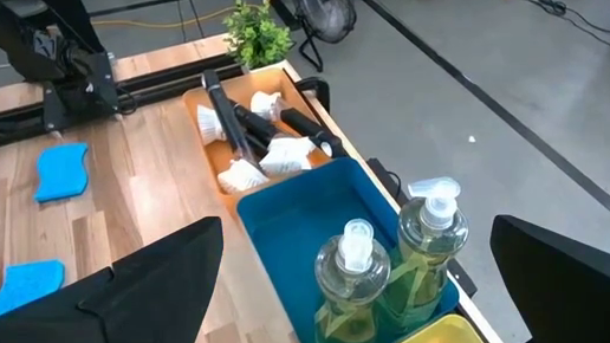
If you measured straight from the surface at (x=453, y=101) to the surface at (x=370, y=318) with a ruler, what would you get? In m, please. around 1.93 m
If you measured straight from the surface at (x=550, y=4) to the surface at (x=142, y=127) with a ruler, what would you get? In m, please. around 3.13 m
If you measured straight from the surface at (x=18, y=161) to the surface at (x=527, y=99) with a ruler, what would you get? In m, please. around 2.24 m
